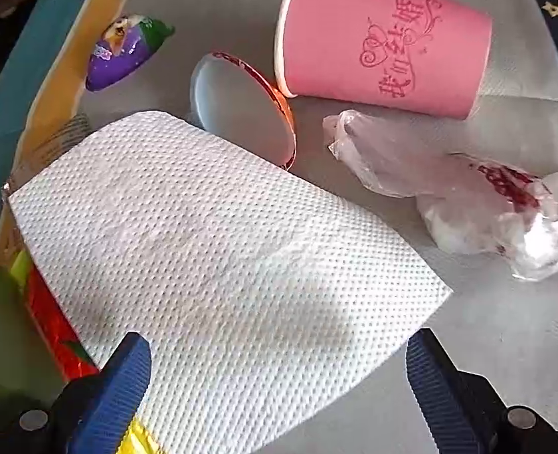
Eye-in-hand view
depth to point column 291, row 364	13 centimetres
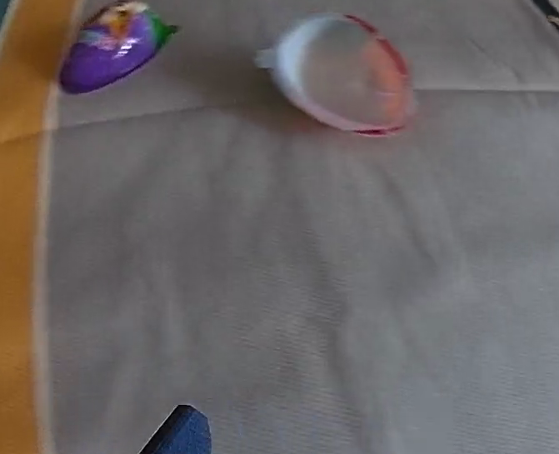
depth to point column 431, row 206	22 centimetres
